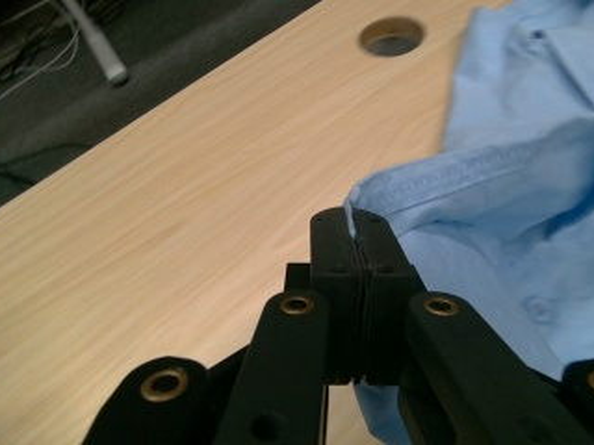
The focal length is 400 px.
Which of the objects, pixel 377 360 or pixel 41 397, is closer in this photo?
pixel 377 360

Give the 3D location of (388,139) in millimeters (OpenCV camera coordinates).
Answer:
(57, -51, 249)

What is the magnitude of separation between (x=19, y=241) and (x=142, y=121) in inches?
4.72

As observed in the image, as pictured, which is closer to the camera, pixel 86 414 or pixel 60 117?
pixel 86 414

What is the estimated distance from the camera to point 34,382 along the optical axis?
0.714 feet

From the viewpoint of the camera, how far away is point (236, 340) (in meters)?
0.204

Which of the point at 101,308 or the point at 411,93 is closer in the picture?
the point at 101,308

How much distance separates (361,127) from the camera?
26.0 centimetres

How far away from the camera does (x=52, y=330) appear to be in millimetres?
232

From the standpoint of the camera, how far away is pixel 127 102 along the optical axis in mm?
1325

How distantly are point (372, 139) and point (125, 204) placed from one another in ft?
0.549

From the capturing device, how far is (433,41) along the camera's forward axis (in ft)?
0.949

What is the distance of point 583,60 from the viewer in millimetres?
244

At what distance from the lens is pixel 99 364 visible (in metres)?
0.215

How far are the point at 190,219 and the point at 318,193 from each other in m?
0.081

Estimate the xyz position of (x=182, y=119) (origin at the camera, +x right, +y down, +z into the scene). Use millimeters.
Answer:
(-85, -77, 305)

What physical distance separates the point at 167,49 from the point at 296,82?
4.355 ft
